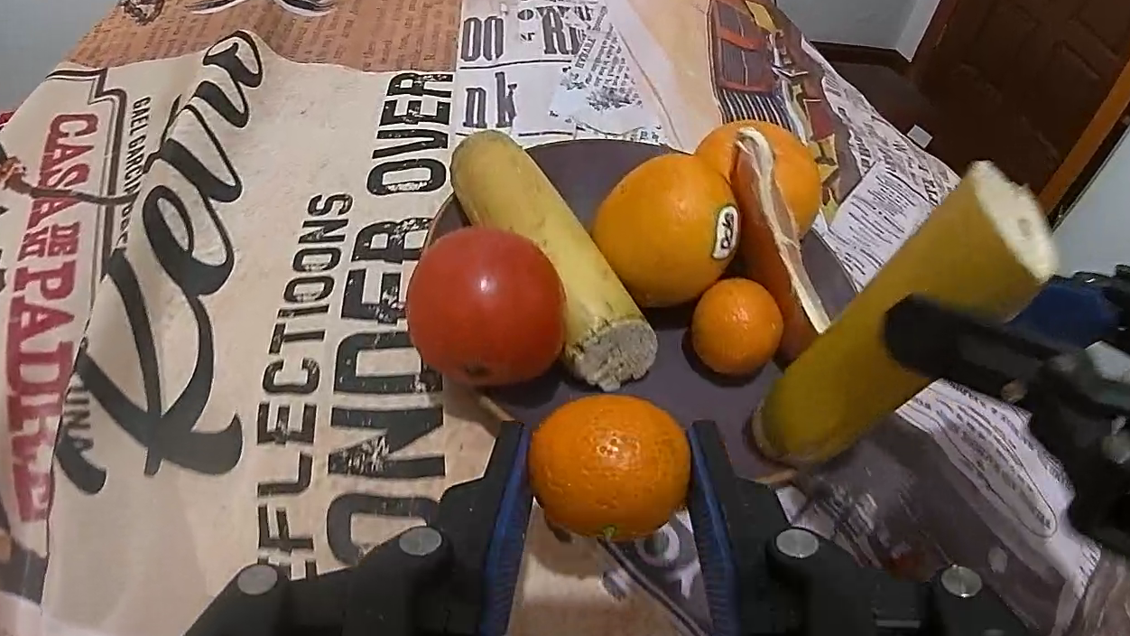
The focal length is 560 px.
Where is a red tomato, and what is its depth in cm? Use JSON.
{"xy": [483, 298], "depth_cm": 14.9}
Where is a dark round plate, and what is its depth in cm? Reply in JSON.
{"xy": [583, 168], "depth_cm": 27.3}
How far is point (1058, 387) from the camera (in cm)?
8.0
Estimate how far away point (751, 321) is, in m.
0.200
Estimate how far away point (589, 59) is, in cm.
35.7
